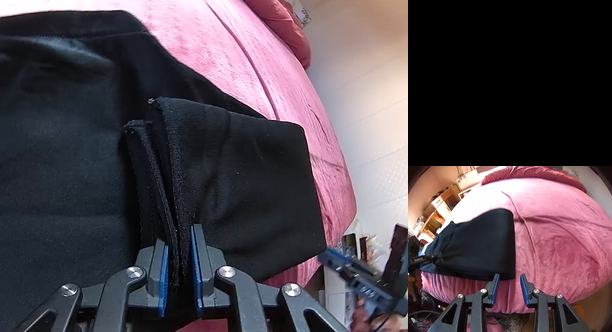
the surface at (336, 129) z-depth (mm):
1752
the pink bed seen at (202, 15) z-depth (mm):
354
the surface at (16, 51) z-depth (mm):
92
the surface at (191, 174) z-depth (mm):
133
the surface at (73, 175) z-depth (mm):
115
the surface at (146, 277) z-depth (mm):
75
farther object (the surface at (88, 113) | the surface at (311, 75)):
surface at (311, 75)
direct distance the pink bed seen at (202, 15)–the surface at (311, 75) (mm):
2069
